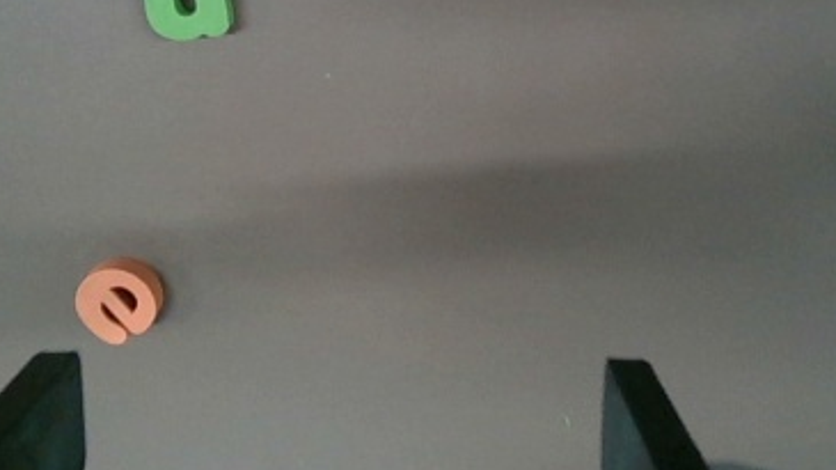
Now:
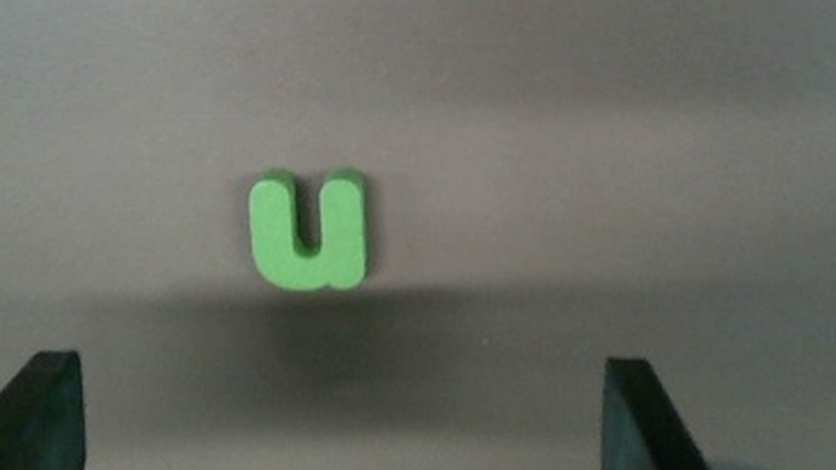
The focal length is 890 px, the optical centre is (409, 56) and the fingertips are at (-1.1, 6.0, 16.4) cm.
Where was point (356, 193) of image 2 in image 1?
out of view
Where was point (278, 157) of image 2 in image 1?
out of view
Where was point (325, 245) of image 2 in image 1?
[198, 5]
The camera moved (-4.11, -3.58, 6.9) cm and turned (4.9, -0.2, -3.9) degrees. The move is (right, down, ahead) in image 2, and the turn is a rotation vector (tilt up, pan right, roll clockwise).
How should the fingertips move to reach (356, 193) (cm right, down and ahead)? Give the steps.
Match in image 1: out of view, so can't triangulate
Estimated depth ≈ 18.1 cm
Right of the camera = (x − centre x) × depth / focal length = (356 − 409) × 18.1 / 890 = -1.1 cm
Down from the camera = (y − centre y) × depth / focal length = (193 − 56) × 18.1 / 890 = 2.8 cm
Offset = (right, down, depth) − fingertips = (-1.1, 2.8, 18.1) − (-1.1, 6.0, 16.4) = (0.0, -3.2, 1.7) cm
Would closing now pinch that exact spot? no
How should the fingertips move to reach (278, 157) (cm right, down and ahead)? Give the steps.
Match in image 1: out of view, so can't triangulate
Estimated depth ≈ 18.8 cm
Right of the camera = (x − centre x) × depth / focal length = (278 − 409) × 18.8 / 890 = -2.8 cm
Down from the camera = (y − centre y) × depth / focal length = (157 − 56) × 18.8 / 890 = 2.1 cm
Offset = (right, down, depth) − fingertips = (-2.8, 2.1, 18.8) − (-1.1, 6.0, 16.4) = (-1.7, -3.9, 2.4) cm
Would closing now pinch that exact spot? no
